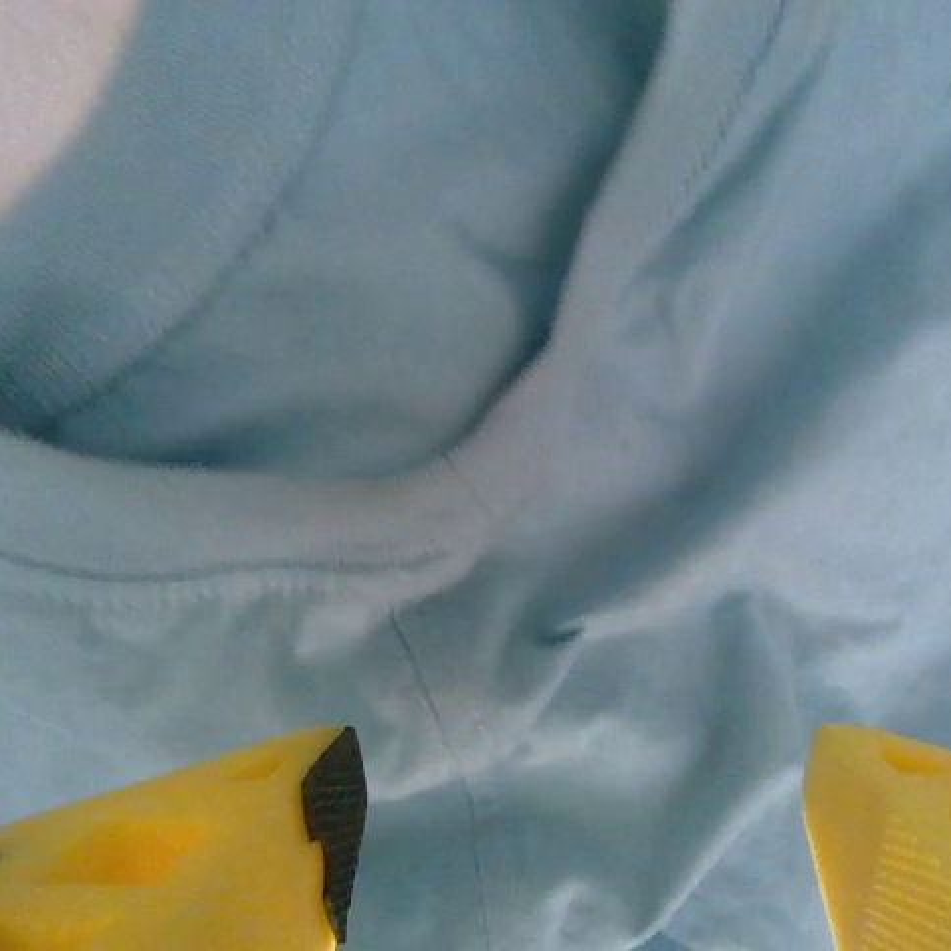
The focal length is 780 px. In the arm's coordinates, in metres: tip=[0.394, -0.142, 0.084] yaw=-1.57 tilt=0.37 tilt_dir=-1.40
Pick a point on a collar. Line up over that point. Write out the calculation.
Collar: pixel (193, 539)
Spot straight below the gripper: (462, 540)
Offset right in the picture ≈ -0.046 m
Offset up in the picture ≈ 0.008 m
Picture right, in the arm's axes = (cos(yaw), sin(yaw)) = (cos(-1.57), sin(-1.57)) = (0.001, -1.000)
Picture up, in the arm's axes = (-sin(yaw), cos(yaw)) = (1.000, 0.001)
Move = offset right × picture right + offset up × picture up = -0.046 × (0.001, -1.000) + 0.008 × (1.000, 0.001) = (0.008, 0.046) m
New position = tip + move = (0.394, -0.142) + (0.008, 0.046) = (0.402, -0.096) m
Length of the move = √(0.008² + 0.046²) = 0.047 m
Lined up before the move (within 0.02 m)? 0.047 ≥ 0.02, so no
